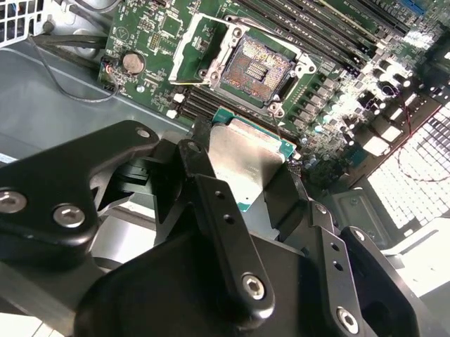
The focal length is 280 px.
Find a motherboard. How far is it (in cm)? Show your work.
Position in the image: (310, 69)
Opposite edges: (119, 92), (401, 92)
Size in the image = 401 - 119 = 282 px
Physical size: about 29.3 cm
Depth = focal length * physical size / size in the image = 280 * 29.3 / 282 = 29.1 cm
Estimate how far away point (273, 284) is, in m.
0.076
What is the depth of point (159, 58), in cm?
27.7
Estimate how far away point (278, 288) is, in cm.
7.6
